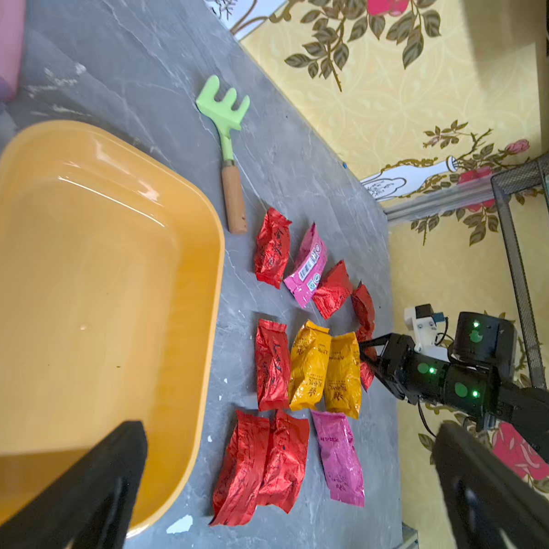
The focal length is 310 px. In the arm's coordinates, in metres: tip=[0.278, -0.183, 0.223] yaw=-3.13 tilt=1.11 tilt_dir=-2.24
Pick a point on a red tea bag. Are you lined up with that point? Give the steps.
Red tea bag: pixel (271, 340)
Where the gripper would land if it went straight down: (54, 399)
Gap right in the picture ≈ 0.214 m
Gap up in the picture ≈ 0.052 m
Picture right, in the arm's axes = (cos(yaw), sin(yaw)) = (cos(-3.13), sin(-3.13)) = (-1.000, -0.012)
Picture up, in the arm's axes = (-sin(yaw), cos(yaw)) = (0.012, -1.000)
Move = gap right × picture right + gap up × picture up = 0.214 × (-1.000, -0.012) + 0.052 × (0.012, -1.000) = (-0.213, -0.055) m
New position = tip + move = (0.278, -0.183) + (-0.213, -0.055) = (0.065, -0.238) m
Length of the move = √((-0.213)² + (-0.055)²) = 0.220 m
Lined up (within 0.02 m)? 0.220 ≥ 0.02, so no
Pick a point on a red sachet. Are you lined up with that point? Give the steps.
Red sachet: pixel (234, 496)
Where the gripper would land if it went straight down: (54, 399)
Gap right in the picture ≈ 0.164 m
Gap up in the picture ≈ -0.095 m
Picture right, in the arm's axes = (cos(yaw), sin(yaw)) = (cos(-3.13), sin(-3.13)) = (-1.000, -0.012)
Picture up, in the arm's axes = (-sin(yaw), cos(yaw)) = (0.012, -1.000)
Move = gap right × picture right + gap up × picture up = 0.164 × (-1.000, -0.012) + (-0.095) × (0.012, -1.000) = (-0.165, 0.093) m
New position = tip + move = (0.278, -0.183) + (-0.165, 0.093) = (0.113, -0.090) m
Length of the move = √((-0.165)² + 0.093²) = 0.189 m
Lined up (within 0.02 m)? 0.189 ≥ 0.02, so no
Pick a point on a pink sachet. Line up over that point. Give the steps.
Pink sachet: pixel (341, 465)
Where the gripper would land if it went straight down: (54, 399)
Gap right in the picture ≈ 0.348 m
Gap up in the picture ≈ -0.102 m
Picture right, in the arm's axes = (cos(yaw), sin(yaw)) = (cos(-3.13), sin(-3.13)) = (-1.000, -0.012)
Picture up, in the arm's axes = (-sin(yaw), cos(yaw)) = (0.012, -1.000)
Move = gap right × picture right + gap up × picture up = 0.348 × (-1.000, -0.012) + (-0.102) × (0.012, -1.000) = (-0.349, 0.098) m
New position = tip + move = (0.278, -0.183) + (-0.349, 0.098) = (-0.071, -0.085) m
Length of the move = √((-0.349)² + 0.098²) = 0.362 m
Lined up to begin with (within 0.02 m)? 0.362 ≥ 0.02, so no
